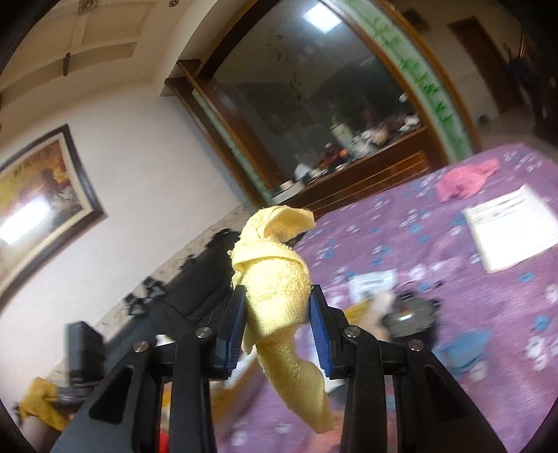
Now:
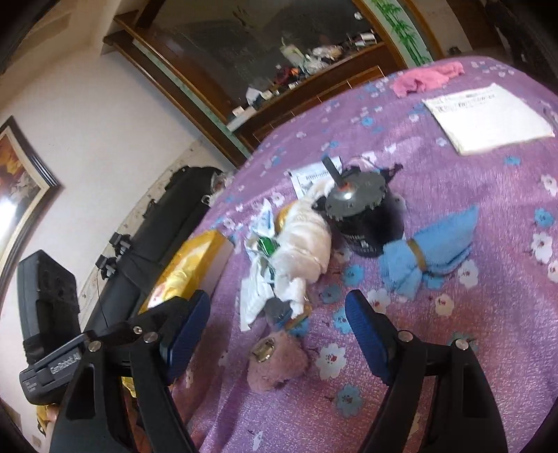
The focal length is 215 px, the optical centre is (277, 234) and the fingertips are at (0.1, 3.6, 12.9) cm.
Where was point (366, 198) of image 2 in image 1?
[418, 320]
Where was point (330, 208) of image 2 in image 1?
[392, 326]
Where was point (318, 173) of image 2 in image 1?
[373, 282]
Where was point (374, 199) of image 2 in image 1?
[423, 322]
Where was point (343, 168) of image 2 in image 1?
[399, 289]
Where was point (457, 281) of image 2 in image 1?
[470, 375]
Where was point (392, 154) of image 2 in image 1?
[435, 272]
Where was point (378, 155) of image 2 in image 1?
[424, 271]
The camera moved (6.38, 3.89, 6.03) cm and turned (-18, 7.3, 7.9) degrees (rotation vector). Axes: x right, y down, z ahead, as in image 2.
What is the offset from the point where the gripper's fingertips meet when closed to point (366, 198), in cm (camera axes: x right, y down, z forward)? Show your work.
Match in image 1: (418, 320)
Lens distortion: too large to triangulate
Depth by eye ≈ 15.4 cm
Right of the camera ≈ 6.8 cm
Down from the camera ≈ -2.8 cm
Offset = (right, down, depth) − fingertips = (6.8, -2.8, 15.4) − (0.1, 3.6, 12.9) = (6.7, -6.4, 2.5) cm
Is that point where the fingertips would close? no
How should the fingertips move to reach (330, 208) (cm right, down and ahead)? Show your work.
Match in image 1: (392, 326)
Lens distortion: too large to triangulate
Depth by eye ≈ 17.5 cm
Right of the camera = (x − centre x) × depth ÷ focal length = (330 − 277) × 17.5 ÷ 215 = 4.3 cm
Down from the camera = (y − centre y) × depth ÷ focal length = (208 − 234) × 17.5 ÷ 215 = -2.1 cm
Offset = (right, down, depth) − fingertips = (4.3, -2.1, 17.5) − (0.1, 3.6, 12.9) = (4.2, -5.7, 4.6) cm
Is that point where the fingertips would close? no
